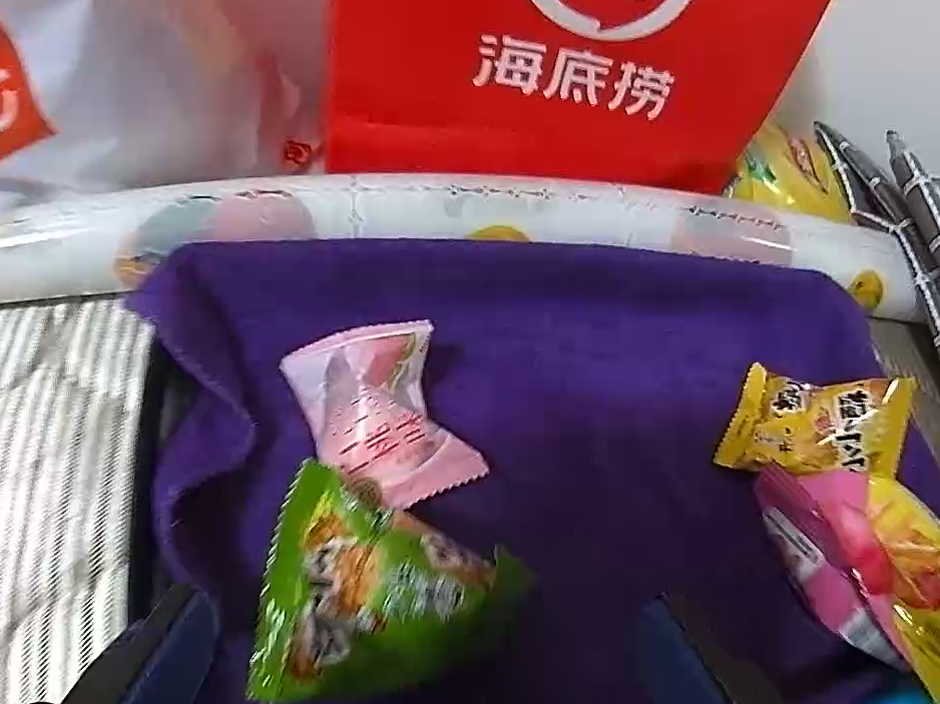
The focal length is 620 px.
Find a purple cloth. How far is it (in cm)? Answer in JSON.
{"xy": [595, 371], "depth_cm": 25.6}
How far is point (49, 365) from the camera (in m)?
0.227
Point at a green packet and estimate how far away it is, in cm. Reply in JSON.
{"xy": [373, 601], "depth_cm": 15.0}
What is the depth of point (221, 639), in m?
0.172
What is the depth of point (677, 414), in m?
0.251
